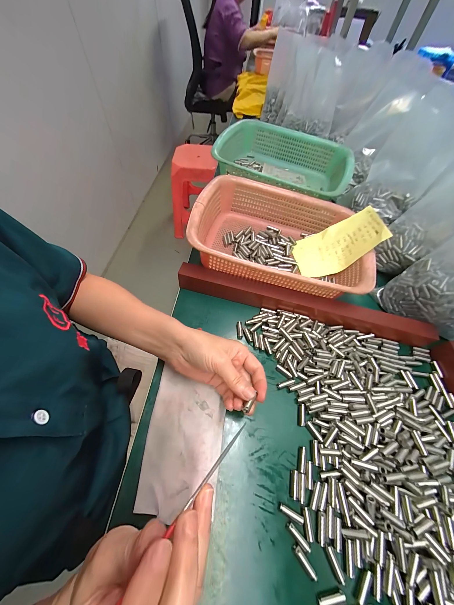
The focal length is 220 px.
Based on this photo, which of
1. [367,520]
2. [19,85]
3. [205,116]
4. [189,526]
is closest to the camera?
[189,526]

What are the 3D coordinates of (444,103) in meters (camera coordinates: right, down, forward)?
(0.416, -0.379, 0.411)

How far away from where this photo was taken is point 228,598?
18.6cm

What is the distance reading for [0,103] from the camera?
1.072 m

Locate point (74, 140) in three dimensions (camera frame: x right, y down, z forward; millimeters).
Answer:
(-943, -1000, 1327)

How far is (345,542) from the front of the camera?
21.0 centimetres

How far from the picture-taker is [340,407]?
0.897 feet

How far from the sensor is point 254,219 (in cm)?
46.8

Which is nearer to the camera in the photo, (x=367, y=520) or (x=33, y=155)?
(x=367, y=520)

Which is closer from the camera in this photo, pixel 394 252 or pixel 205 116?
pixel 394 252

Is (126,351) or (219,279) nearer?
(219,279)

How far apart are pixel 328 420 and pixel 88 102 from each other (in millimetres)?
1718

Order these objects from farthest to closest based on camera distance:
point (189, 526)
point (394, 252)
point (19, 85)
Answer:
point (19, 85) → point (394, 252) → point (189, 526)

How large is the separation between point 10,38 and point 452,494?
1.864 metres

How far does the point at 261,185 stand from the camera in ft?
1.387

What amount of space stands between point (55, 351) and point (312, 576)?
0.997 feet

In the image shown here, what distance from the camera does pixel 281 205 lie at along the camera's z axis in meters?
0.441

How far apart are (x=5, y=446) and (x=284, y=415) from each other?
0.847 feet

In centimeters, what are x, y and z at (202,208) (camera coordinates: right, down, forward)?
(-3.9, -15.2, 34.9)

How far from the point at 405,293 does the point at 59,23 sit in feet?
4.856

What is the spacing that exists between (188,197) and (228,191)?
139.4cm

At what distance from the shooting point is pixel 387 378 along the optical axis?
11.78 inches

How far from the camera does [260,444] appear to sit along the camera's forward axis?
0.253 metres
